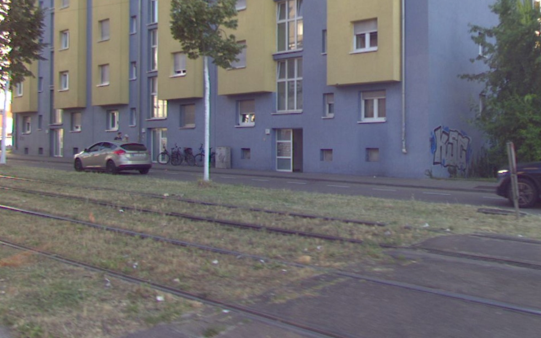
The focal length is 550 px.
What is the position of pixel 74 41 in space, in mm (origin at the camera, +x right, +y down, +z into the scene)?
(-12945, -8352, 38509)

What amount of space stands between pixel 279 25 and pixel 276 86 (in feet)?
9.72

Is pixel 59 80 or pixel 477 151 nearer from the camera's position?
pixel 477 151

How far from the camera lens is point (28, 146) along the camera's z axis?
148 feet

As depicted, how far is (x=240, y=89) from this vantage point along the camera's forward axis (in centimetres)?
2697

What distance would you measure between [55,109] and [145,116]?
406 inches

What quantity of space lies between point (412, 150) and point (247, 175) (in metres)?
7.77

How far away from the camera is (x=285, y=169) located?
26.1m

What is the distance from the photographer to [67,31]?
39.7 meters

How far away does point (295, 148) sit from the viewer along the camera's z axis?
1029 inches

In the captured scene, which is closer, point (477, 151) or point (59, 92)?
point (477, 151)

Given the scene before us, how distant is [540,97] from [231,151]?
15.5 m

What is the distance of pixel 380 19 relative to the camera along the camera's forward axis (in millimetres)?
20990

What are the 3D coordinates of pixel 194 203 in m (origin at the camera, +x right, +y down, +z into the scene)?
(-1.57, 0.69, 12.20)

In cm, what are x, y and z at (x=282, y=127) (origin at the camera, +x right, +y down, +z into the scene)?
(60, -189, 2594)

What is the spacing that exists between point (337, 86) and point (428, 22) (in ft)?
16.1

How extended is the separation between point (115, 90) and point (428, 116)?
21467 mm

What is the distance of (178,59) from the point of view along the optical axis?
101 ft

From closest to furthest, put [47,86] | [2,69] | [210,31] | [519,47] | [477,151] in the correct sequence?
[210,31] → [519,47] → [477,151] → [2,69] → [47,86]

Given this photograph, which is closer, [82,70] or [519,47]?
[519,47]

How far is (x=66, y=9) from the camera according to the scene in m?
39.3

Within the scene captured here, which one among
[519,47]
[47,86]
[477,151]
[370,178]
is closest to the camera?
[519,47]

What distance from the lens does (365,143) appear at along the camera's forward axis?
22.5 metres
